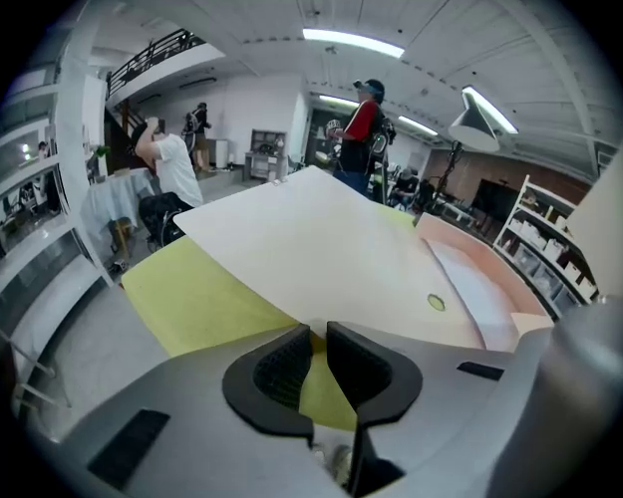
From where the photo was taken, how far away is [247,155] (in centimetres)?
328.6

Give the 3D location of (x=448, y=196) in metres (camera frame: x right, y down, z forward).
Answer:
(4.312, -1.683, 3.642)

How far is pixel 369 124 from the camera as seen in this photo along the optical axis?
0.961 m

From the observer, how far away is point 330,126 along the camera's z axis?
116.1 centimetres

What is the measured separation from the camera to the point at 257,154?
3.279 m

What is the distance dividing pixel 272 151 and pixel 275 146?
0.474ft

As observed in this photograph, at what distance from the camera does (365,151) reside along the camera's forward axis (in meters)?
1.086

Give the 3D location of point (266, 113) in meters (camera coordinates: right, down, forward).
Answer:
(-1.130, -3.368, 2.926)

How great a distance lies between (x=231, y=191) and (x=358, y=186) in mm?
2733

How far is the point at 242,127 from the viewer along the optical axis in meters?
3.107

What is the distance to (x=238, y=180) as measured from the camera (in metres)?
3.451

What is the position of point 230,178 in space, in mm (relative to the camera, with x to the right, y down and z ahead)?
(-1898, -1650, 3140)

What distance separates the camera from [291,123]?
307.2 cm

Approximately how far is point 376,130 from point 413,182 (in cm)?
276.6

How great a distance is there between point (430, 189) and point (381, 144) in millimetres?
4019

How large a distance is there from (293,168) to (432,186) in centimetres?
398.5

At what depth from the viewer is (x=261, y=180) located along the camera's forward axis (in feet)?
12.471
